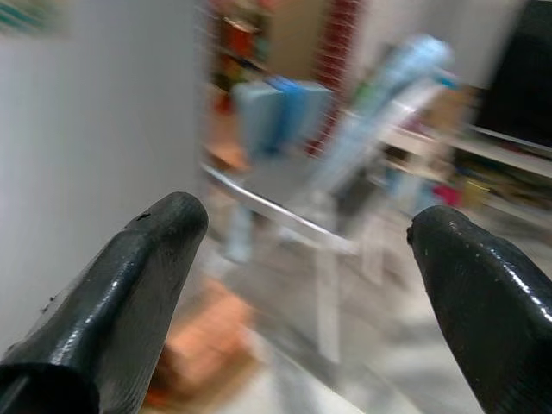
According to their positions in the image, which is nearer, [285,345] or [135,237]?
[135,237]

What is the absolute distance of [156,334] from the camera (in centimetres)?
7.4

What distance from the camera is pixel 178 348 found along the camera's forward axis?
0.772m

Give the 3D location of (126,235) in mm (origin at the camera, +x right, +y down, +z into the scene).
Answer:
(-31, 7, 73)

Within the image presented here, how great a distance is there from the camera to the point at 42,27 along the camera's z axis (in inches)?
14.63

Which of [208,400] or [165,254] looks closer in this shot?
[165,254]

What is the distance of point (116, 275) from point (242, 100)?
0.965 metres

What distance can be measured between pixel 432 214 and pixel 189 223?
0.066 metres

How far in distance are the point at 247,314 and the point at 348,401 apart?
33.7 cm

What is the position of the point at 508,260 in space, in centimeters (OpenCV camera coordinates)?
(4.6, 1.2, 6.8)

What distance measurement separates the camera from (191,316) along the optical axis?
836 mm

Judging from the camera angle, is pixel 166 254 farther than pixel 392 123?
No

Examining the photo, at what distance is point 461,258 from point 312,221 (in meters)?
0.780

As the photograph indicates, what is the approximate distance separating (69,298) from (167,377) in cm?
88.6

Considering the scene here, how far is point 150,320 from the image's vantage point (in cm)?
7.0

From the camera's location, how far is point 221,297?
886mm

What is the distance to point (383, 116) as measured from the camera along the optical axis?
828 millimetres

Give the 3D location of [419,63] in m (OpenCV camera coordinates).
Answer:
(0.341, -0.326, 0.822)

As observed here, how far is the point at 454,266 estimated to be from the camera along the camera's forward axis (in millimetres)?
80

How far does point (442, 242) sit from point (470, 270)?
12 mm

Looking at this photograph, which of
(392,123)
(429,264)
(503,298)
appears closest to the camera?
(503,298)

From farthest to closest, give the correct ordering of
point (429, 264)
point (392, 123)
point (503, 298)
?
1. point (392, 123)
2. point (429, 264)
3. point (503, 298)

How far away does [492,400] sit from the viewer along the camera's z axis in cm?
6.8
